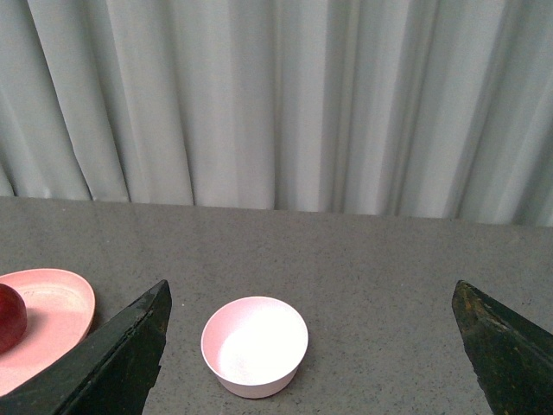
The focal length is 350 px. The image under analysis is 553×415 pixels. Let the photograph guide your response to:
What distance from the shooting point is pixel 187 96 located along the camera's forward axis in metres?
0.63

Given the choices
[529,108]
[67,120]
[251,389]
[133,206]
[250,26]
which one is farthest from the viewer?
[133,206]

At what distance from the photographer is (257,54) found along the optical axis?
57.7 cm

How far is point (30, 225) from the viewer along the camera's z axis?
2.257ft

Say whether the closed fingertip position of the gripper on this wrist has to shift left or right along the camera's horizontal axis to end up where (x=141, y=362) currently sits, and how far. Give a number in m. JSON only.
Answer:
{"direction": "left", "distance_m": 0.041}

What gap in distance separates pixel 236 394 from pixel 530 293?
1.498 feet

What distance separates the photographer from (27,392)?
6.1 cm

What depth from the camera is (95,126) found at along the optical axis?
2.157ft

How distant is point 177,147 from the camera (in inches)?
26.50

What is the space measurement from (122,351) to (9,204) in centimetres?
89.3

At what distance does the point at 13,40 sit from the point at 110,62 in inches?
6.12

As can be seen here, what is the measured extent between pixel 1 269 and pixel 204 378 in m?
0.42

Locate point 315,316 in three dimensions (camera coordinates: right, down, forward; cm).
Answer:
(5.5, 14.6, 48.3)

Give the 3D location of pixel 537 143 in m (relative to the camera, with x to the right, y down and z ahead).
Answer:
(0.469, -0.123, 0.612)

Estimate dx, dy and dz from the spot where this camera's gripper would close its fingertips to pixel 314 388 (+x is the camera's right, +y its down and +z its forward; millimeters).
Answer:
(35, 179, 289)

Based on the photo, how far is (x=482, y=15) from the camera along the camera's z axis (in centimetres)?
53.0

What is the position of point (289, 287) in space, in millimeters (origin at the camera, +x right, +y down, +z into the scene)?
(19, 117, 532)

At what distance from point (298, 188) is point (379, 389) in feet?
1.37

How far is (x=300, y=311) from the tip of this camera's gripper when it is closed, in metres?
0.41

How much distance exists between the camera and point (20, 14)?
56.8 cm

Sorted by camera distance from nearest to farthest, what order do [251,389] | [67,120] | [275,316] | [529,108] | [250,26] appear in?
[251,389] → [275,316] → [250,26] → [529,108] → [67,120]

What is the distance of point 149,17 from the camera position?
1.803 feet

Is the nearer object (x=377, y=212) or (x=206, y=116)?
(x=206, y=116)

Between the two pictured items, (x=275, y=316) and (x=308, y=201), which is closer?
(x=275, y=316)

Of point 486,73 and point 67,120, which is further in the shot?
point 67,120

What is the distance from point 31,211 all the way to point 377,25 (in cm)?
77.9

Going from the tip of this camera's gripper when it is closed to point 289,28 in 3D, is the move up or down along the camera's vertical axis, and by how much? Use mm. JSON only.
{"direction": "up", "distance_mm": 328}
